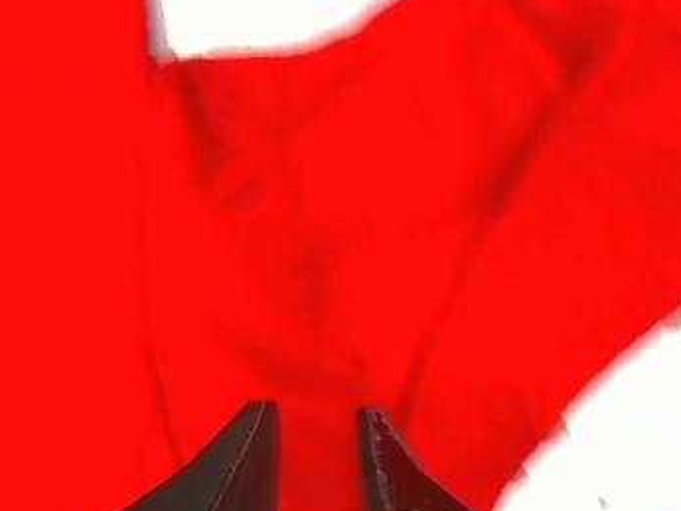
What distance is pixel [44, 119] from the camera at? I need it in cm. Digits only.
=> 19.3
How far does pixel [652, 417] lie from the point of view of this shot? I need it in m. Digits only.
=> 0.207
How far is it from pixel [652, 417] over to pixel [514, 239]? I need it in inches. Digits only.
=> 2.6
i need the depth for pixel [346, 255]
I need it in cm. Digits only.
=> 19.6
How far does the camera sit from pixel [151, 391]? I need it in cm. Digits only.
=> 20.9
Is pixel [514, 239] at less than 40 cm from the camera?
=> Yes
